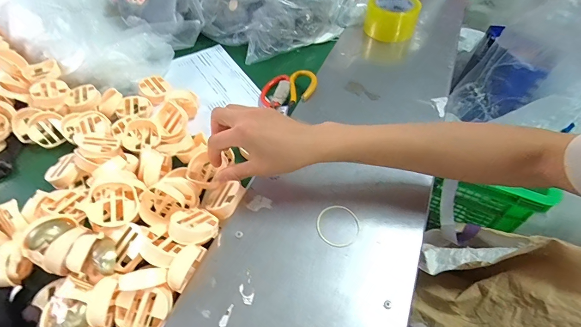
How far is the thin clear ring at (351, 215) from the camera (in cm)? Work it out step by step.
Edge pixels: (315, 226), (360, 226)
Real size ~ 5.8 cm
Apparent size = 360 - 315 = 45 px
Focal length ~ 320 px
Depth = focal length * real size / apparent size = 320 * 5.8 / 45 = 41.2 cm
